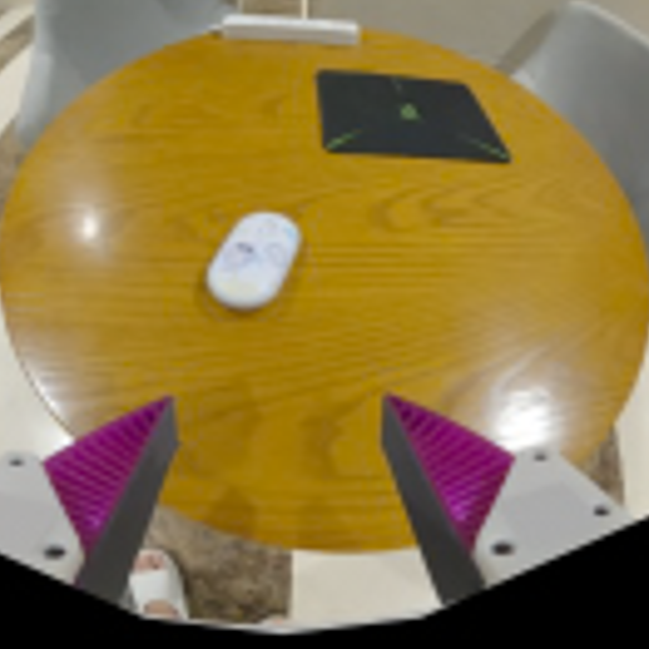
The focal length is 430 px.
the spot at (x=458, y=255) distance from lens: 40 centimeters
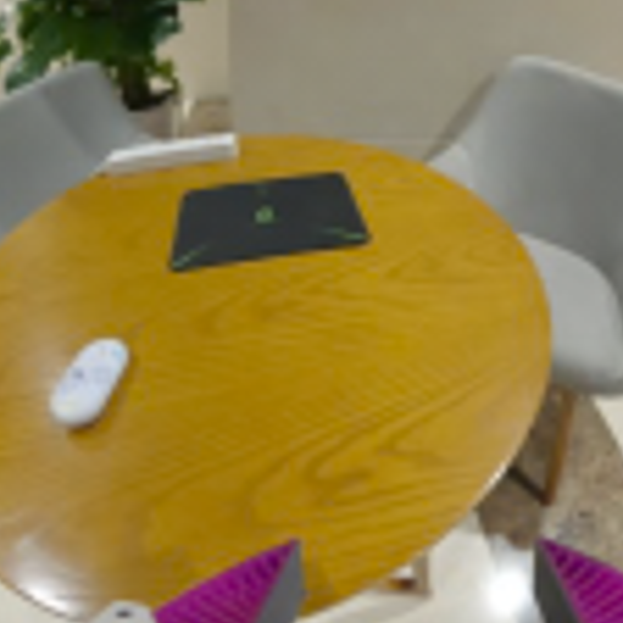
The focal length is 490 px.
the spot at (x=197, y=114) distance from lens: 340 centimeters
